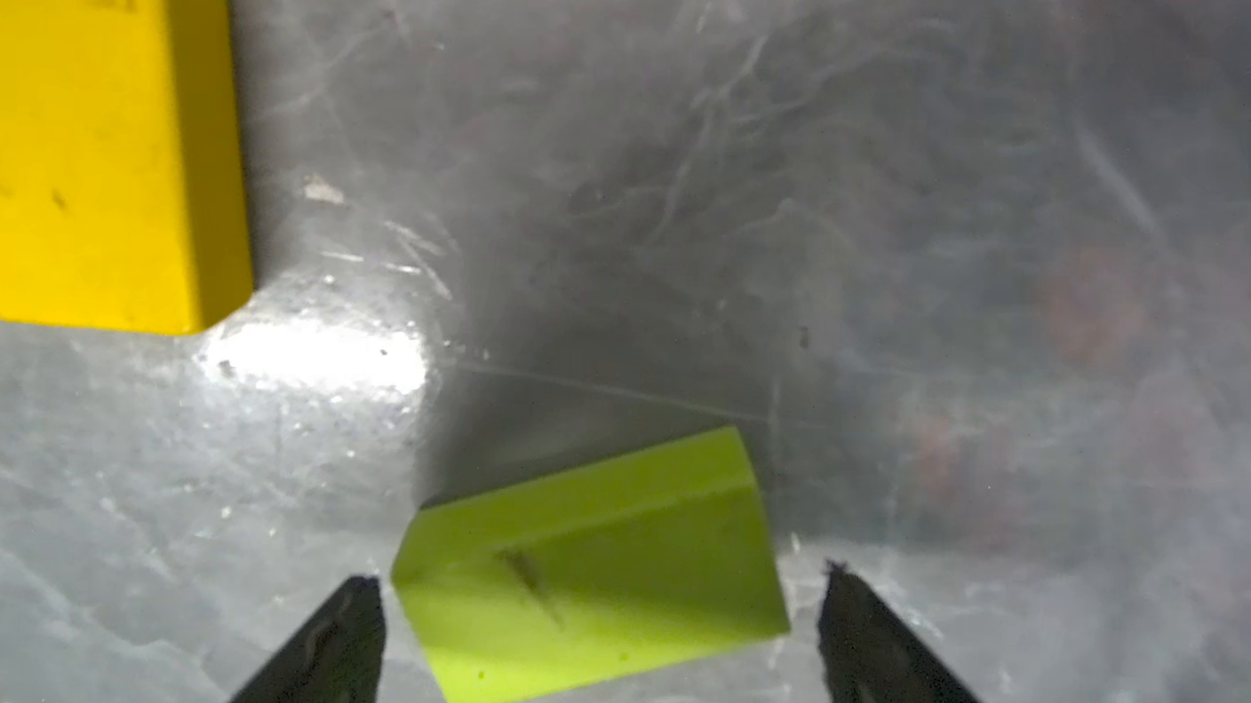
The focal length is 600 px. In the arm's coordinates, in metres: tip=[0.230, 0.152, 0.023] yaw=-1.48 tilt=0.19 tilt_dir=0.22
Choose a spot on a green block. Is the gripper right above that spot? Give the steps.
Green block: at (595, 573)
Spot straight below the gripper: (580, 610)
Offset right in the image ~ 0.002 m
Offset up in the image ~ 0.006 m
Image right, in the arm's axes = (cos(yaw), sin(yaw)) = (cos(-1.48), sin(-1.48)) = (0.091, -0.996)
Image up, in the arm's axes = (-sin(yaw), cos(yaw)) = (0.996, 0.091)
Move = offset right * image right + offset up * image up = 0.002 * (0.091, -0.996) + 0.006 * (0.996, 0.091) = (0.006, -0.001) m
Goal = tip + move = (0.230, 0.152) + (0.006, -0.001) = (0.236, 0.151) m
Distance to move = sqrt(0.006**2 + (-0.001)**2) = 0.006 m
Lined up (within 0.02 m)? 0.006 < 0.02, so yes
